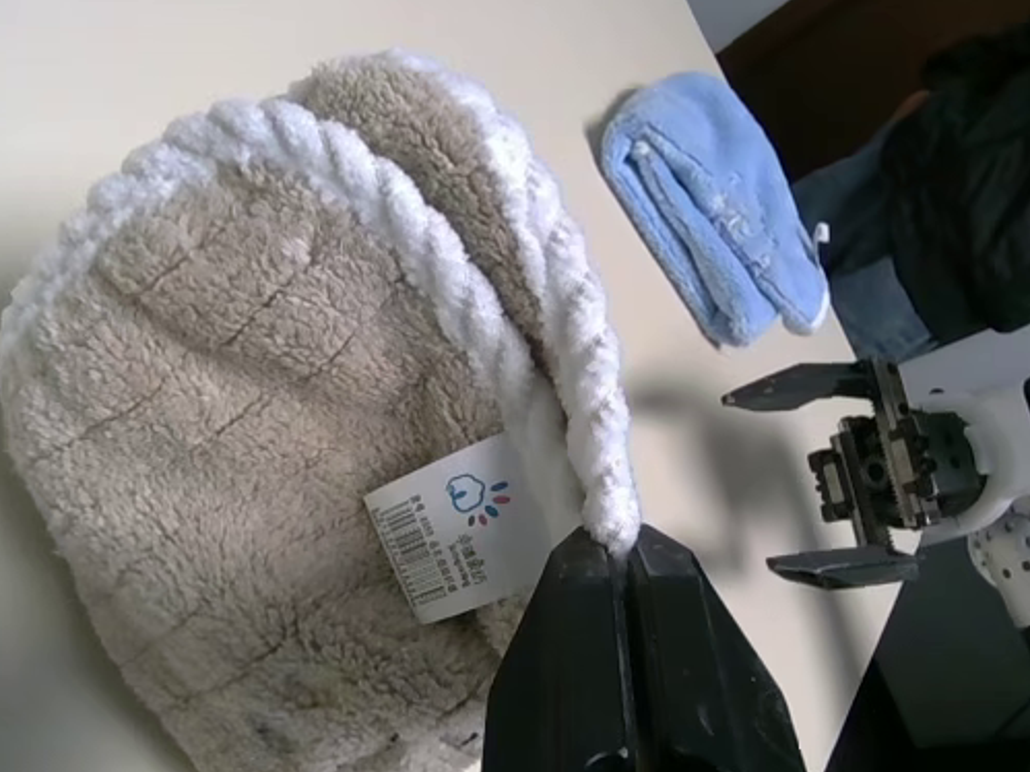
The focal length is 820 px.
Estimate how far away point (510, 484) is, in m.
0.121
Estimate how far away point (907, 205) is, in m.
1.141
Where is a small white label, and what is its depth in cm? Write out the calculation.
Pixel: (455, 541)
Edges: (434, 462), (494, 603)
Span in the image = sqrt((494 - 434)**2 + (603 - 462)**2) = 153 px
True span ~ 2.4 cm
Distance = focal length * true span / span in the image = 820 * 2.4 / 153 = 12.9 cm
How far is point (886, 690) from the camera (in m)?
2.361
